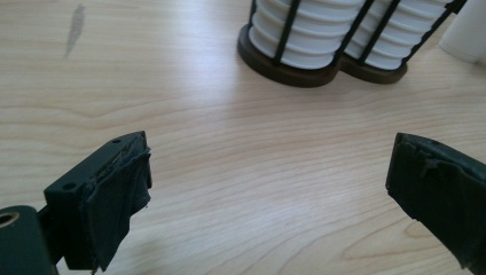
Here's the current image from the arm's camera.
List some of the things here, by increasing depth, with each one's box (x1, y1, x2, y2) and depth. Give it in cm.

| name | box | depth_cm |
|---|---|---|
| white cylindrical container | [249, 0, 366, 70] | 19.4 |
| black cup holder rack | [237, 0, 467, 87] | 21.6 |
| white cylindrical container | [345, 0, 452, 70] | 22.2 |
| white cylindrical container | [439, 0, 486, 63] | 35.6 |

